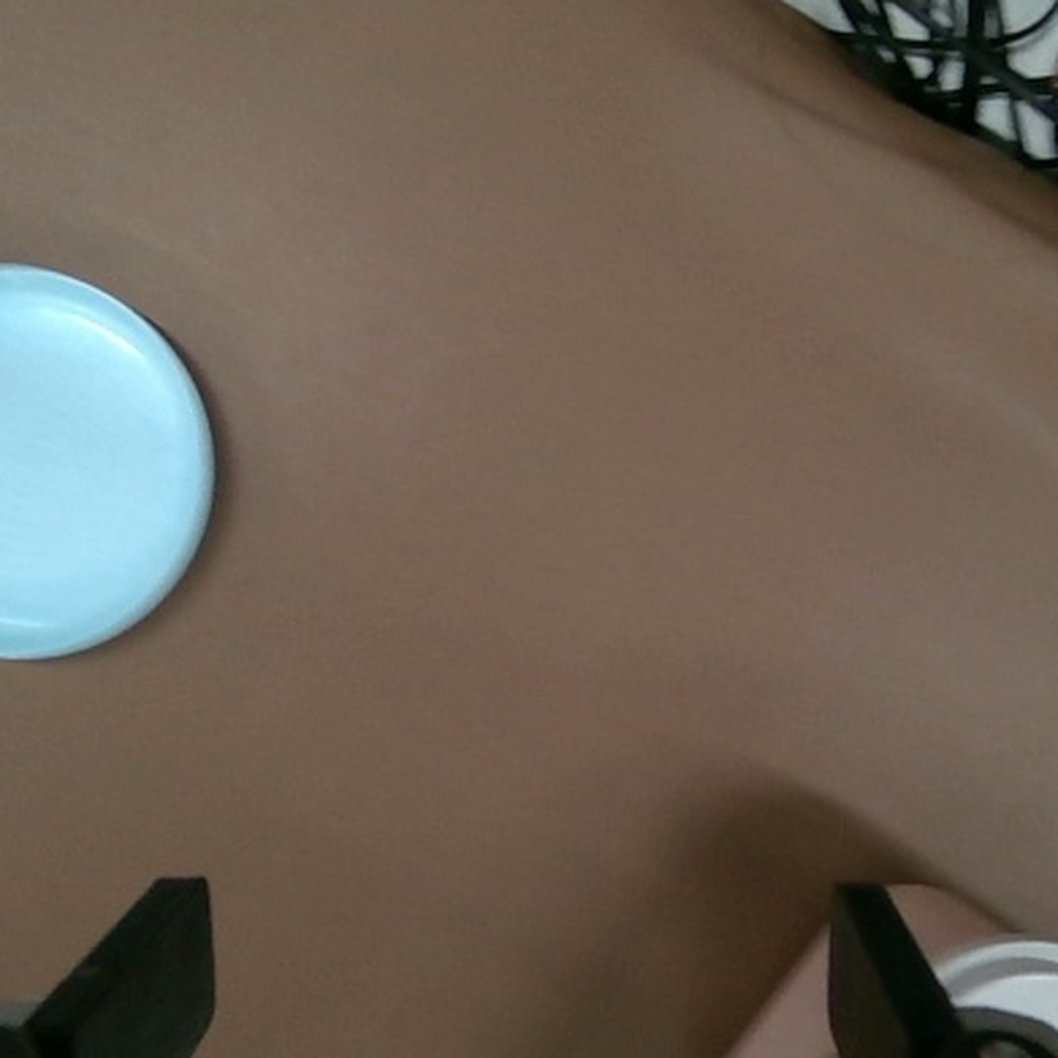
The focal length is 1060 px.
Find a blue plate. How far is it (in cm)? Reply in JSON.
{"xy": [9, 435], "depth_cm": 50.3}
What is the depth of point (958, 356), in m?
0.534
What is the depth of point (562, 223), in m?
0.520
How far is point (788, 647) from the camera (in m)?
0.537
